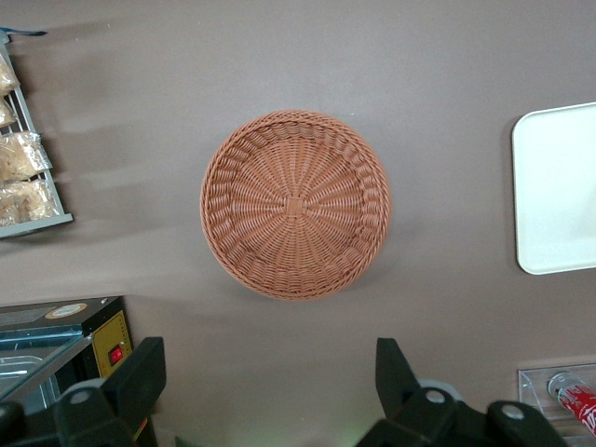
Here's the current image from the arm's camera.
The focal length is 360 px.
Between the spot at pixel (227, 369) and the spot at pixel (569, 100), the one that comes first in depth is the spot at pixel (569, 100).
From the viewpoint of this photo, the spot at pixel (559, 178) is 57.7 centimetres away.
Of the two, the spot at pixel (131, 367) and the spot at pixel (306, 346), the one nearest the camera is the spot at pixel (131, 367).
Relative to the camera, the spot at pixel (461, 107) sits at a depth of 56.6 centimetres.
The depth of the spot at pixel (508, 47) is 54.7 centimetres.
